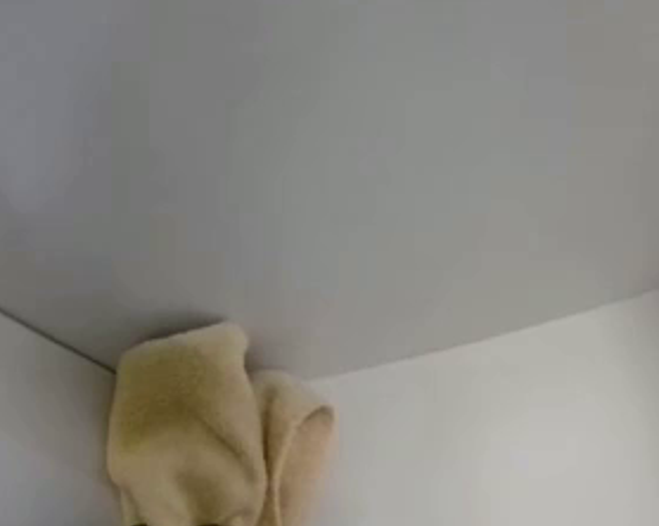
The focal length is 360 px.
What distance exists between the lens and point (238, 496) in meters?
0.096

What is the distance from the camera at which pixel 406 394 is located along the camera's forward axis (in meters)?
0.138

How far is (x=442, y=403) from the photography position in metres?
0.138

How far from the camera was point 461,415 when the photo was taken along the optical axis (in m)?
0.138

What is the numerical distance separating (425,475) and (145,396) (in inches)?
4.22

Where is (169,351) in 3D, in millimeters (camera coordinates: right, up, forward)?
(-49, -27, 103)

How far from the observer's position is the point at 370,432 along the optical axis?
0.131 m

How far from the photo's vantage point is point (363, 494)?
12.0cm

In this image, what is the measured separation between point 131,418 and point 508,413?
0.467ft

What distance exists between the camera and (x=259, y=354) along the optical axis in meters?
0.125

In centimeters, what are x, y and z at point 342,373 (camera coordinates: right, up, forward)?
(0.7, -4.3, 14.4)

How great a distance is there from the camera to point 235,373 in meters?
0.108

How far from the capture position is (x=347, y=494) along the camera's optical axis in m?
0.120

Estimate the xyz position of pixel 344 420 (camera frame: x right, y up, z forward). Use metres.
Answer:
(0.009, -0.059, 0.134)
